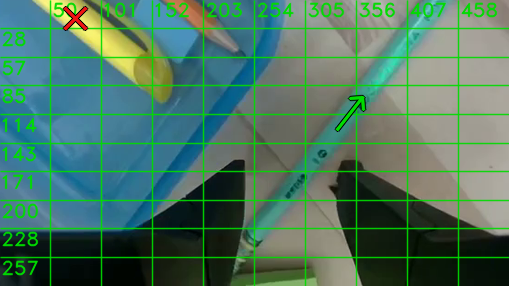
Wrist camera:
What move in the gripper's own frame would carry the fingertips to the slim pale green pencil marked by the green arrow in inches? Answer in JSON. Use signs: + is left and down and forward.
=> {"left_in": -0.9, "down_in": -1.1, "forward_in": -0.1}
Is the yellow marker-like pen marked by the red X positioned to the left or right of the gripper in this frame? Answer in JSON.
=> {"value": "left"}
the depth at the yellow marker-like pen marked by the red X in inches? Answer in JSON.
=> {"value_in": 3.8}
